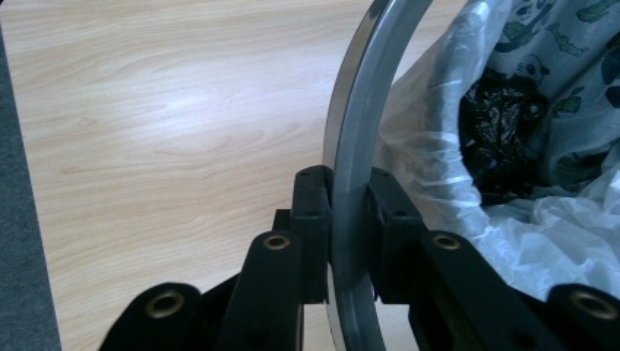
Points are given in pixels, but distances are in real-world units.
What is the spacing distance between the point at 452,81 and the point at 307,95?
28.6cm

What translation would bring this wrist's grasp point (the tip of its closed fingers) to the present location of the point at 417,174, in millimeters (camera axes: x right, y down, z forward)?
(52, -8, 69)

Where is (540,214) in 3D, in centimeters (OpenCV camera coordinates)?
(19.4, 3.2, 26.7)

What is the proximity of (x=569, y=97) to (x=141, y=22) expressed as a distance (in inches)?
19.69

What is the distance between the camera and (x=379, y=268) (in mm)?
83

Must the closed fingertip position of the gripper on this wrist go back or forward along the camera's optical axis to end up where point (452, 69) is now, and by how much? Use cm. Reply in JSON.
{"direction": "forward", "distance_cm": 5.6}

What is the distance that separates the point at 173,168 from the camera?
0.413 metres

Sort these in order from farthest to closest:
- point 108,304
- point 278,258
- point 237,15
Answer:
1. point 237,15
2. point 108,304
3. point 278,258

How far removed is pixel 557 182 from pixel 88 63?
22.63 inches

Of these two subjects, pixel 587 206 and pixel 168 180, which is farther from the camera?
pixel 168 180

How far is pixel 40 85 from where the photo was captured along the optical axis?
405 mm

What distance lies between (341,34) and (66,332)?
1.727ft

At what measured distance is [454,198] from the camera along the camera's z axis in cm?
17.0

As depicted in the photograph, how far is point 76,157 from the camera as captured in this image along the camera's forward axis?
0.403 metres

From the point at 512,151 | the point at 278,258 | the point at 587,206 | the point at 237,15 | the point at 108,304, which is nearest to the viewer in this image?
the point at 278,258

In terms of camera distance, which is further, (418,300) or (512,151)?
(512,151)

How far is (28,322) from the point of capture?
952 millimetres

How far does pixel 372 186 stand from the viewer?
93mm

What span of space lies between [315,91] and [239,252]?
9.42 inches

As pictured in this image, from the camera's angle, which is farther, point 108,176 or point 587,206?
point 108,176

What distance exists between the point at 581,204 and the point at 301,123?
30.7 cm

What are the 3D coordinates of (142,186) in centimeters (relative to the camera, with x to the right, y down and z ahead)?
(-21.7, 1.3, 40.8)

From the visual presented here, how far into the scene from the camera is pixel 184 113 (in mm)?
419

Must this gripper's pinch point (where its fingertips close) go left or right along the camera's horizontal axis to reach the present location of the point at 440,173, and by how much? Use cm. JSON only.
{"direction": "right", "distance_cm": 6.1}

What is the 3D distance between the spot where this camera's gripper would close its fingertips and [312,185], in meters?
0.022

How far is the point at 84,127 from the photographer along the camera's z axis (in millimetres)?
406

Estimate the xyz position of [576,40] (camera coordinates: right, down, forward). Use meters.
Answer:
(0.210, -0.108, 0.249)
